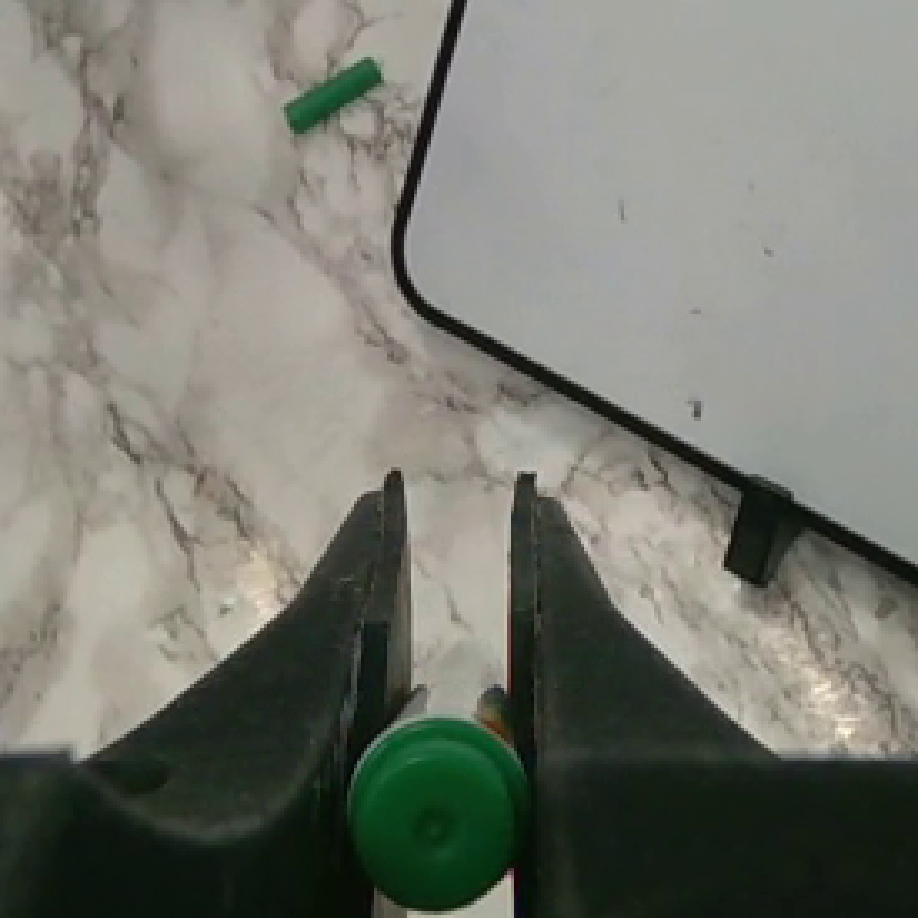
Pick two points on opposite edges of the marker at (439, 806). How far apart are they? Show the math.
Actual span ≈ 1.1 cm
Edge pixels: (416, 718), (465, 905)
Span in the image = √((465 - 416)² + (905 - 718)²) = 193 px
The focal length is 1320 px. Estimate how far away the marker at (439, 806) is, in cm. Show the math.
Depth = focal length · actual span / span in the image = 1320 · 1.1 / 193 = 7.5 cm
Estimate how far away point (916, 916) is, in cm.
3.7
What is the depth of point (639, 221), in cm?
38.7
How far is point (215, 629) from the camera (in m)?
0.426
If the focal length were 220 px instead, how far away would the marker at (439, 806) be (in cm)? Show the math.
Depth = focal length · actual span / span in the image = 220 · 1.1 / 193 = 1.3 cm
